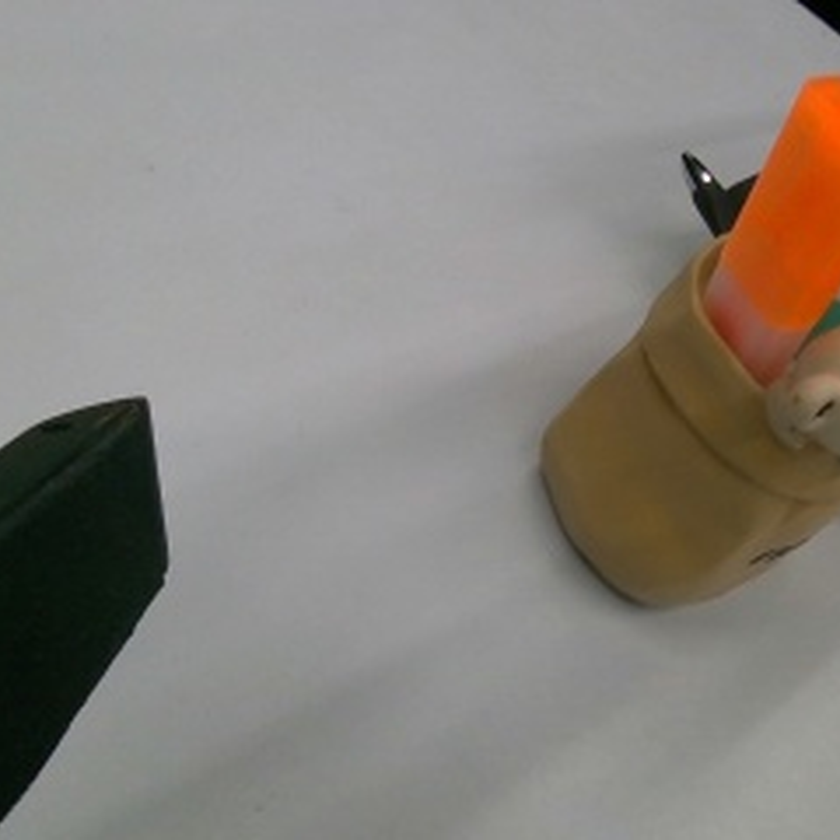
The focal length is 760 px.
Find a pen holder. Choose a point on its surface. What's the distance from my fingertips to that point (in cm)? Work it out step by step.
Where the fingertips would meet: pixel (543, 434), depth ~ 11.2 cm
Pen holder: pixel (691, 498), depth ~ 17.6 cm
Forward = object depth - fingertip depth = 17.6 - 11.2 = 6.4 cm
Right of the fingertips ~ 4.0 cm
Down from the fingertips ~ 1.6 cm
Distance = sqrt(forward**2 + right**2 + down**2) = sqrt(6.4**2 + 4.0**2 + 1.6**2) = 7.7 cm
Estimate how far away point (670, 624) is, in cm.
20.9
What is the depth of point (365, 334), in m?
0.237
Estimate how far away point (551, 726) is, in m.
0.183
